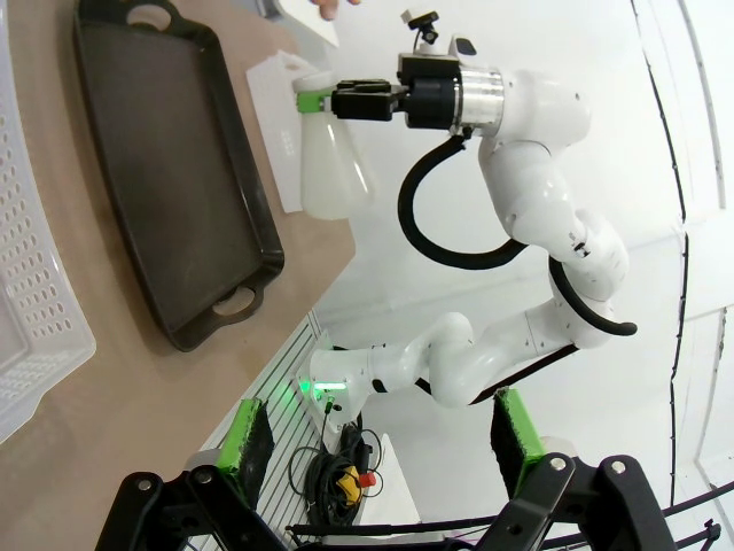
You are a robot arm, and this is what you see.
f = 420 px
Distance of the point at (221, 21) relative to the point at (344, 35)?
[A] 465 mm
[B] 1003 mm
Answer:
B
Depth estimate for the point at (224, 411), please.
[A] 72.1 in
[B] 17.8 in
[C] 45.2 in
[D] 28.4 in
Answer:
B
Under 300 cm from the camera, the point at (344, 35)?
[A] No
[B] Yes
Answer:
B
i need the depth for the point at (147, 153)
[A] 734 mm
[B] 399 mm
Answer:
B
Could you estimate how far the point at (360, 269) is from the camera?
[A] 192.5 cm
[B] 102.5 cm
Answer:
A
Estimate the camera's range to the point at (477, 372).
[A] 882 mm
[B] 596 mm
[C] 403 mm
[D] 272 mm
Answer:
A
